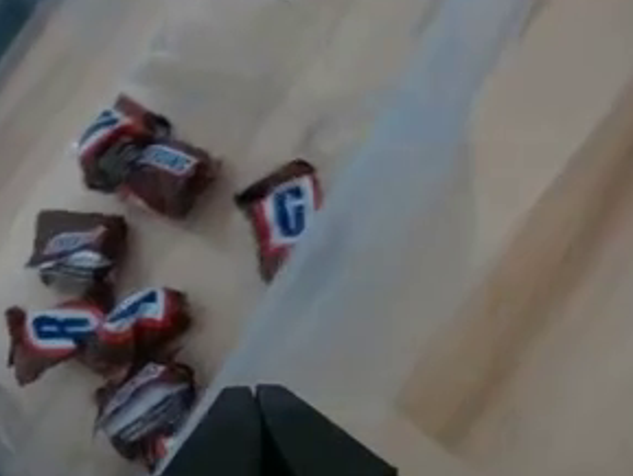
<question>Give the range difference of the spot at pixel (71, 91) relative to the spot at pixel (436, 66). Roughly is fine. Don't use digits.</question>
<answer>six centimetres</answer>
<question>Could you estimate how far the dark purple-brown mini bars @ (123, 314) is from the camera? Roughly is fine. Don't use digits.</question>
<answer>twenty-nine centimetres</answer>
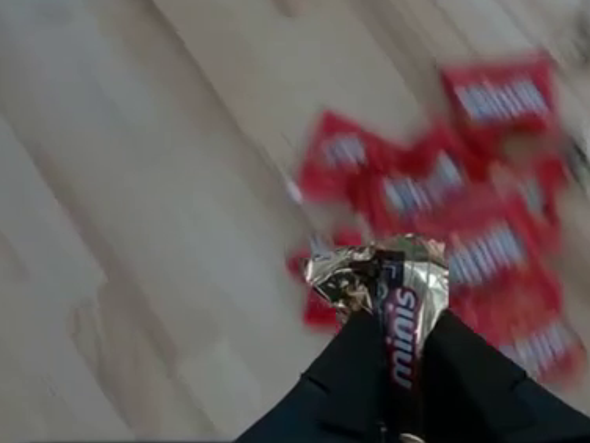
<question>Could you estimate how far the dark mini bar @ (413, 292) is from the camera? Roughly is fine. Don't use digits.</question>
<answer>nine centimetres</answer>
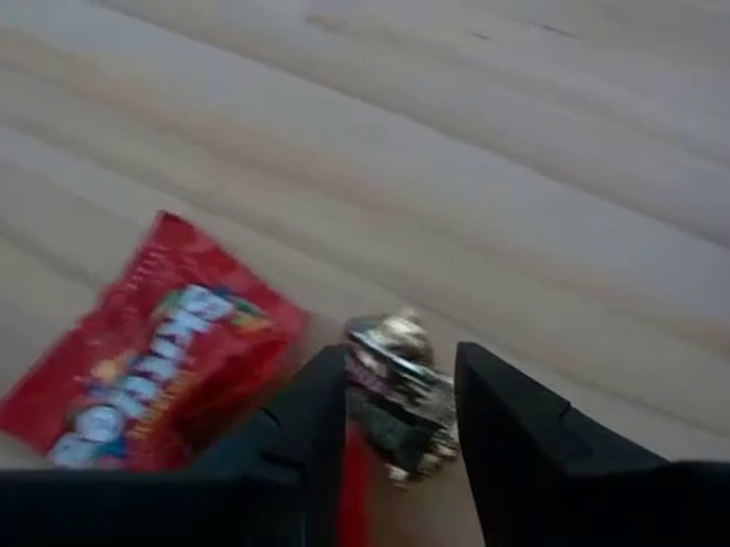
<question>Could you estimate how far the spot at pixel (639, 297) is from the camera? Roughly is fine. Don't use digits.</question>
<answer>fifteen centimetres</answer>
